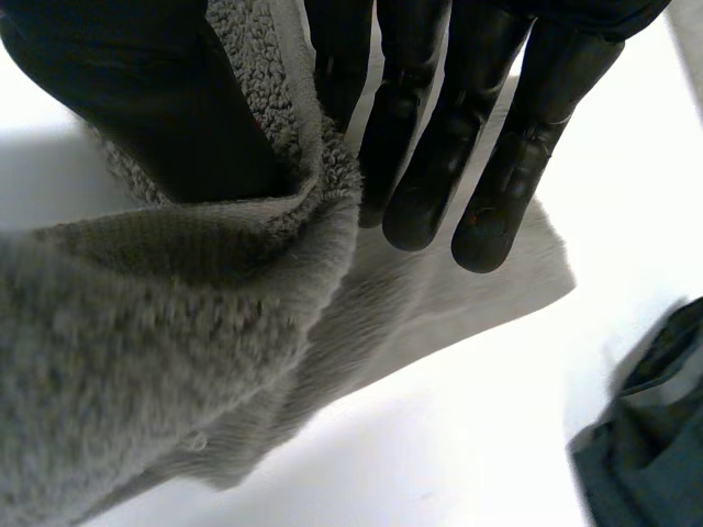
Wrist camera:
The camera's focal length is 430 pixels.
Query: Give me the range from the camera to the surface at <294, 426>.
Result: Its depth is about 6.9 in.
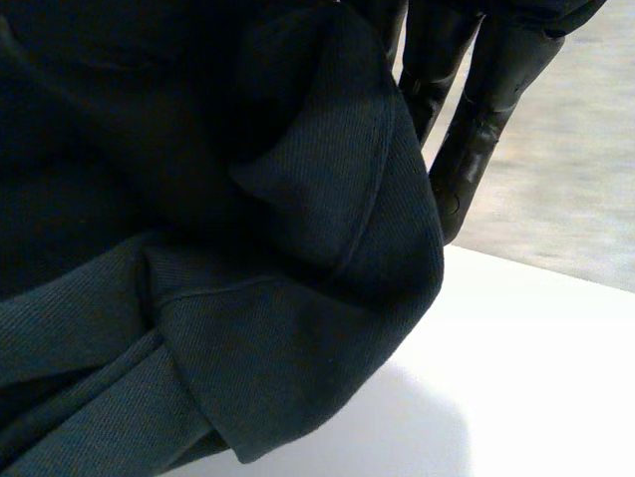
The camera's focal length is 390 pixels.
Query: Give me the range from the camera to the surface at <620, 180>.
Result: Its depth is about 16.7 in.
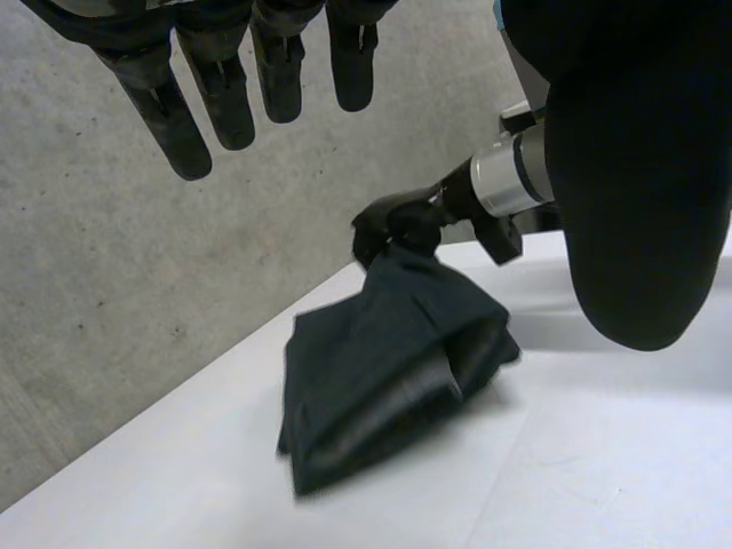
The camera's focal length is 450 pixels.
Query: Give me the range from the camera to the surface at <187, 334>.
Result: Its depth is about 28.3 in.
